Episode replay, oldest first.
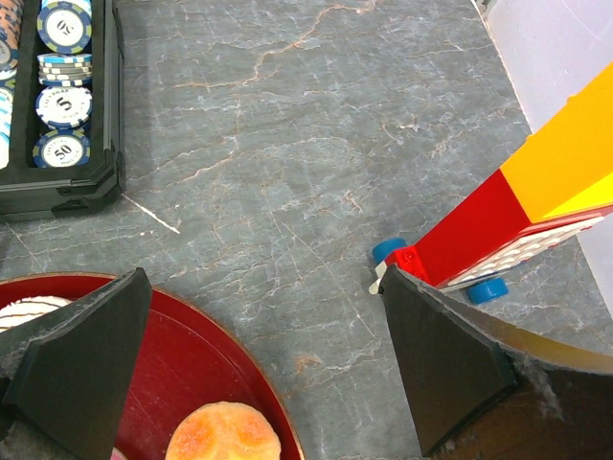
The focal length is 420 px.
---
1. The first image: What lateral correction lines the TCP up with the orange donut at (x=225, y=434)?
left 2.3 cm
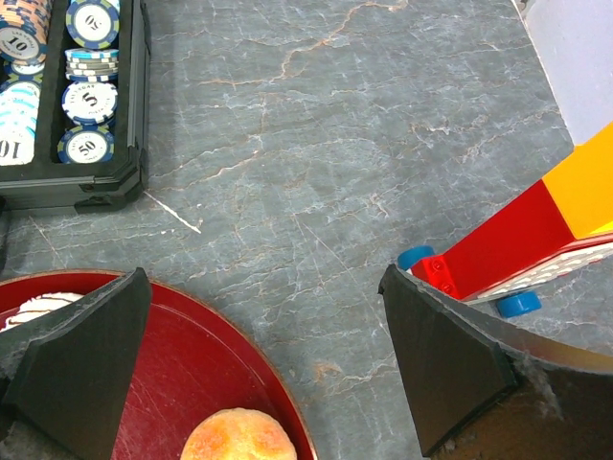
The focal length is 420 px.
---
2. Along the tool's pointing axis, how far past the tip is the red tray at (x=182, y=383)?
1.0 cm
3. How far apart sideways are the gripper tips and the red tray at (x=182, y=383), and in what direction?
left 5.5 cm
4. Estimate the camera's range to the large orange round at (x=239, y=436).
22.6 cm
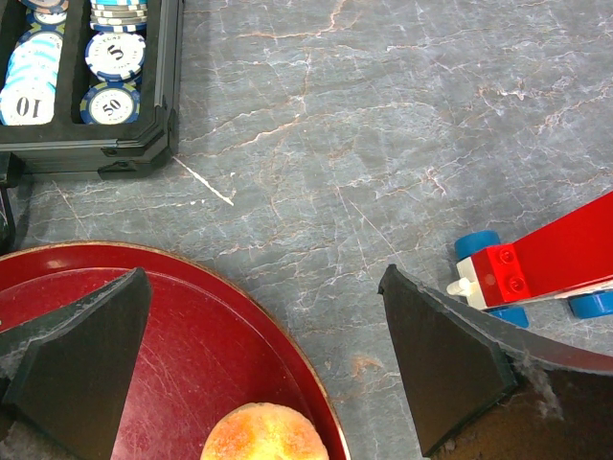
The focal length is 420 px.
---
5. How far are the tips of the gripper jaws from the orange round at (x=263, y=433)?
10.0 cm
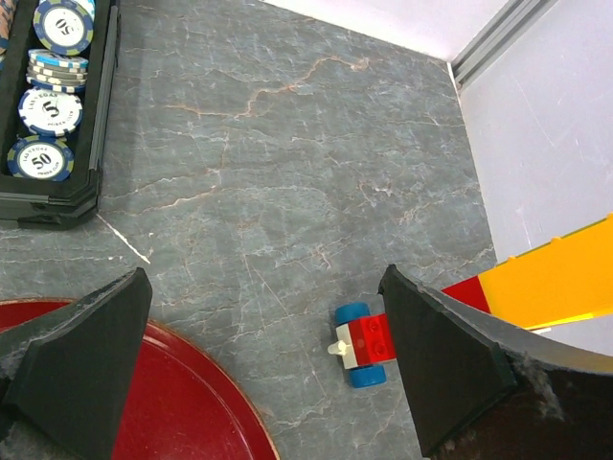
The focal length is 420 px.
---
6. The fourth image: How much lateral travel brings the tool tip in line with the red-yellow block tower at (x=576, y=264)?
right 13.0 cm
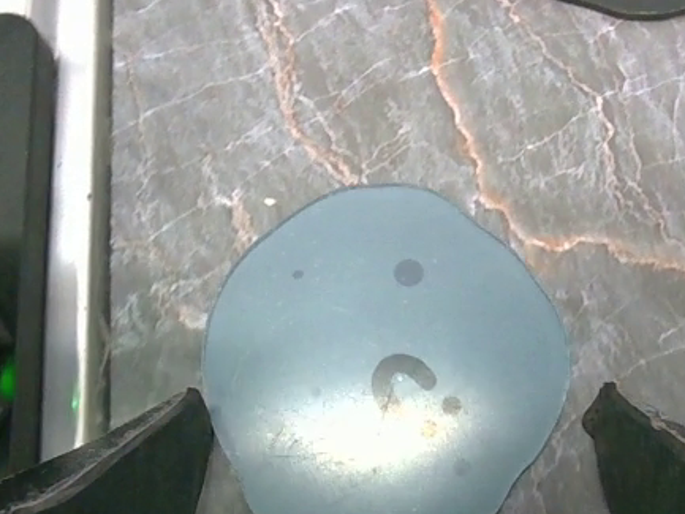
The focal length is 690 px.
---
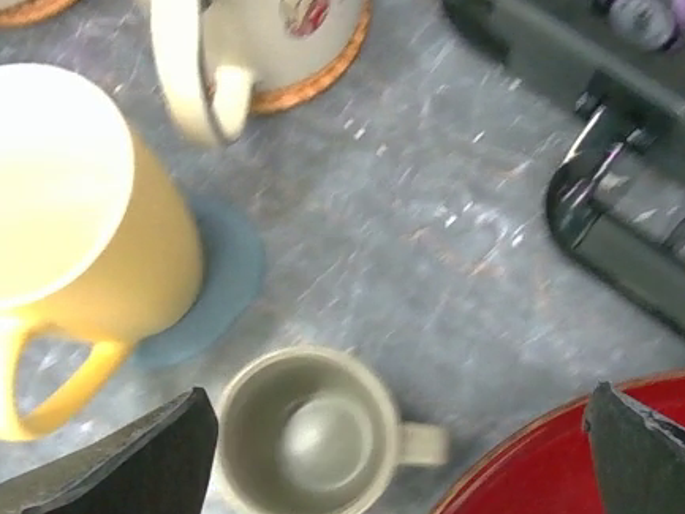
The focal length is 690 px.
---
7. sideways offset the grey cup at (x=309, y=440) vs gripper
left 4.0 cm
